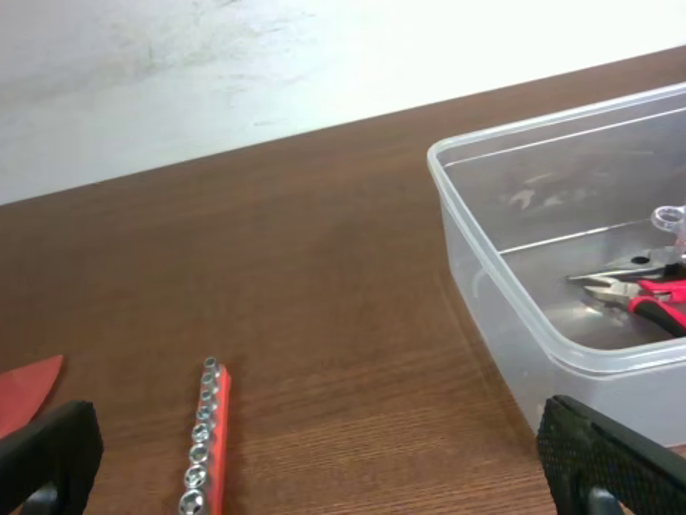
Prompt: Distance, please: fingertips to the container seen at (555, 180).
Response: 286 mm

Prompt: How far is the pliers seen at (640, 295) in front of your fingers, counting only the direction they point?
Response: 173 mm

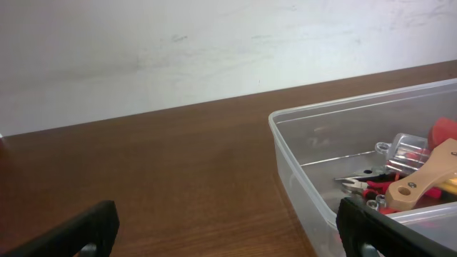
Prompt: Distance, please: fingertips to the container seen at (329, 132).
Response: 284 mm

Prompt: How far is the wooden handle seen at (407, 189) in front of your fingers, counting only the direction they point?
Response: 119 mm

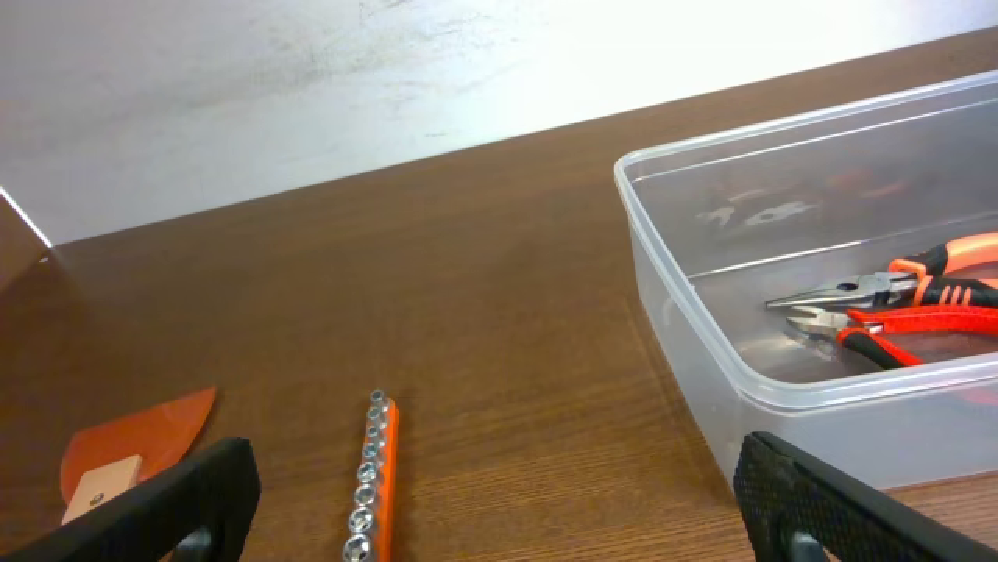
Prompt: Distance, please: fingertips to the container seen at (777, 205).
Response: 299 mm

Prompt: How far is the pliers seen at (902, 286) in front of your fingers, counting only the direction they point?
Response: 188 mm

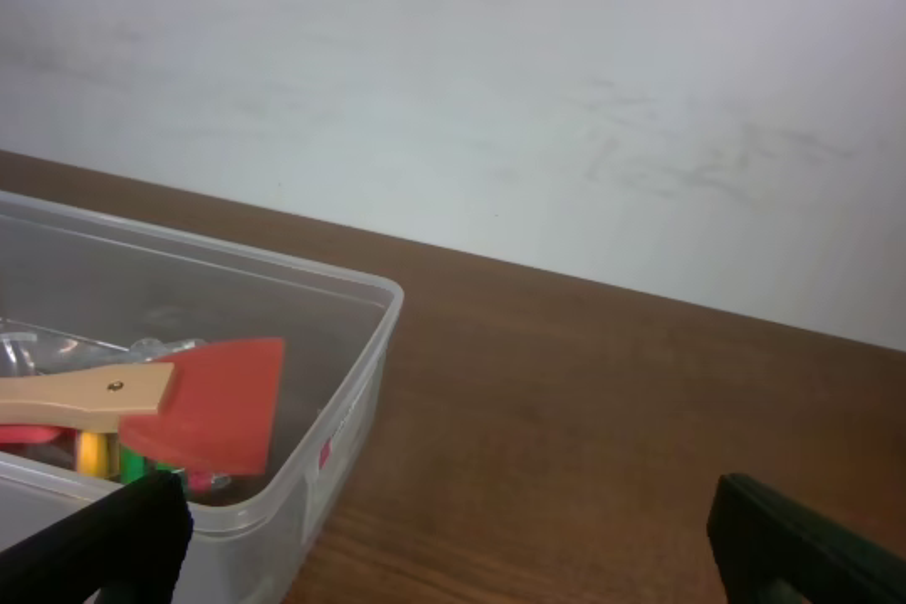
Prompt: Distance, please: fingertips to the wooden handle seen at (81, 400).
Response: 251 mm

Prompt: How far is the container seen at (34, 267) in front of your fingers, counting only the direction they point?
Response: 276 mm

